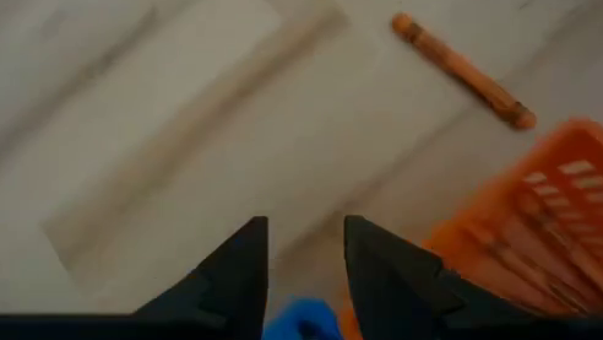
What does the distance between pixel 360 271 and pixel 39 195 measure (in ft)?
0.642

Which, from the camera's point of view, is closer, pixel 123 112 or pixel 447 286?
pixel 447 286

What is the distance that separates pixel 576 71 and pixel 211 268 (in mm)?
210

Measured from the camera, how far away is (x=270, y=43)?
0.688 feet

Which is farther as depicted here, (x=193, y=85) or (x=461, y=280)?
(x=193, y=85)

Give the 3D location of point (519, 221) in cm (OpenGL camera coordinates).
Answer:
(10.2, -2.4, -19.2)

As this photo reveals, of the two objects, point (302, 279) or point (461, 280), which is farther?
point (302, 279)

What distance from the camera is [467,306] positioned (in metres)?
0.063

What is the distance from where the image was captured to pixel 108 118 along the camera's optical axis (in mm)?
210

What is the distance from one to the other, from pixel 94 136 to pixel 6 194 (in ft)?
0.197

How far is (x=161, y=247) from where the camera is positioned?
8.04 inches

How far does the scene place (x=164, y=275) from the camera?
203 mm

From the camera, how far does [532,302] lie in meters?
0.189

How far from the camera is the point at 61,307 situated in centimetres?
20.4

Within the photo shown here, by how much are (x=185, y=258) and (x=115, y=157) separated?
66mm

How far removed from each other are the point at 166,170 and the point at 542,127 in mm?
191

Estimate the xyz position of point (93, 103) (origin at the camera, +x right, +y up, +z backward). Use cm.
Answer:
(-11.5, 3.6, -21.1)

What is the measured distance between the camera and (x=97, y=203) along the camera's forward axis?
20.7 cm

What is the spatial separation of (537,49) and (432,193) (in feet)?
0.291

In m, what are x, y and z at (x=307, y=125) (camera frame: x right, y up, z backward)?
(0.002, 0.023, -0.206)

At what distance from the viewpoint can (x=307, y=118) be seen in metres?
0.206
